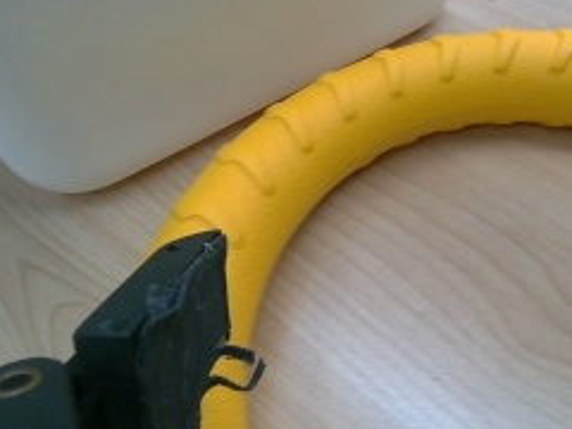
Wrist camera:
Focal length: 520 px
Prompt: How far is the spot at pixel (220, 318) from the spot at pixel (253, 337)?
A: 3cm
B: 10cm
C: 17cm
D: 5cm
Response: B

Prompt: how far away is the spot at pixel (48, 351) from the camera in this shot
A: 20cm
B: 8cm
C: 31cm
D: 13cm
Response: A

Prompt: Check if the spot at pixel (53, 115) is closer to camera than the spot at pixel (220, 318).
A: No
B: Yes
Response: A

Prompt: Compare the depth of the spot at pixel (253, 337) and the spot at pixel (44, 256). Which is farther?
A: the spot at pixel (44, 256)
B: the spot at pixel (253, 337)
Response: A

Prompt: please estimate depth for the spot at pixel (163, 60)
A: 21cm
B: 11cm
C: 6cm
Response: A

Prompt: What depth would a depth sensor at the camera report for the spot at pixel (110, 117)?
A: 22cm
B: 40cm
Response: A

